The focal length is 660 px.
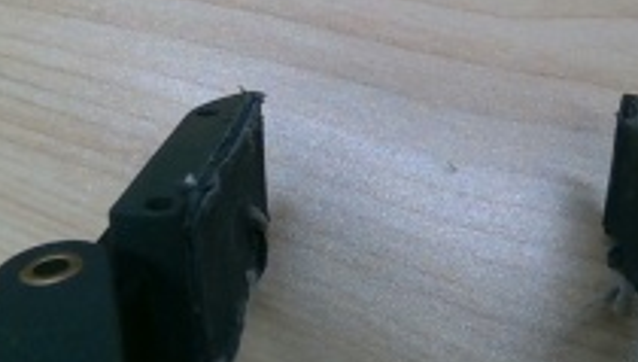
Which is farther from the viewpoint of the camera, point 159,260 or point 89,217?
point 89,217

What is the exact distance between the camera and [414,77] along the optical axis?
0.402 ft

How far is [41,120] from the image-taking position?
0.411 feet

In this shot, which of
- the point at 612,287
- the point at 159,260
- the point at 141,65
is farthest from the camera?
the point at 141,65

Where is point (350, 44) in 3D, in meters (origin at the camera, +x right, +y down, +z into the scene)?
(0.006, -0.027, 0.127)

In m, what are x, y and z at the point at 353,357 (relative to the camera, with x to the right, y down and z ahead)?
(0.006, 0.027, 0.104)

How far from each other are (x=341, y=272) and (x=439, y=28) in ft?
0.170

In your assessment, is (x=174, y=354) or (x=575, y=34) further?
(x=575, y=34)

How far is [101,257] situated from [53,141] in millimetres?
63

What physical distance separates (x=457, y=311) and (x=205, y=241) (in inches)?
1.95

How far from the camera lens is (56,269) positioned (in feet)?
0.226

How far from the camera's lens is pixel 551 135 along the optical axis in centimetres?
11.6

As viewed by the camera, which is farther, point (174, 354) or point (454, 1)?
point (454, 1)

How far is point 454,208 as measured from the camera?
112 millimetres

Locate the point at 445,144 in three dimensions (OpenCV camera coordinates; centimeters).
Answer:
(2.3, -0.7, 11.7)

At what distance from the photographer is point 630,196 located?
3.38 inches

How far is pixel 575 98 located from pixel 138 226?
8.5 cm

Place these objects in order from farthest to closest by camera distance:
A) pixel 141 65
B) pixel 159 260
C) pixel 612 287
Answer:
1. pixel 141 65
2. pixel 612 287
3. pixel 159 260

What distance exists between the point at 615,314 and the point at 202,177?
0.229 ft

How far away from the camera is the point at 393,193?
0.114 m

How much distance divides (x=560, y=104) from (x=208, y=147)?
0.070 metres

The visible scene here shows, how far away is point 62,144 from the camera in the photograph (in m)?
0.123

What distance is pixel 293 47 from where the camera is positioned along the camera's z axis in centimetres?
12.7
